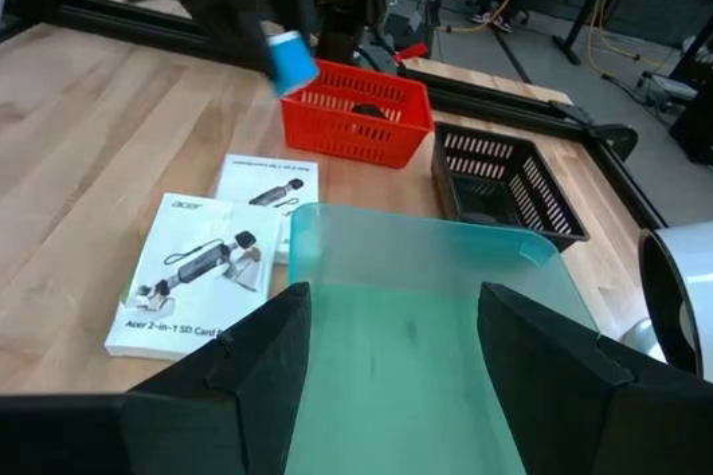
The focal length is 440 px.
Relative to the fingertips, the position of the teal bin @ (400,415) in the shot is lower.
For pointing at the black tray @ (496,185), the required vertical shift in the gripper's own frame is down.
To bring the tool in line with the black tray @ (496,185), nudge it right.
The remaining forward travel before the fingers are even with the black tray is 36.0 cm.
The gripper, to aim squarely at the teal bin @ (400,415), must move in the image down.
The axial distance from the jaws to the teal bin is 10.8 cm.
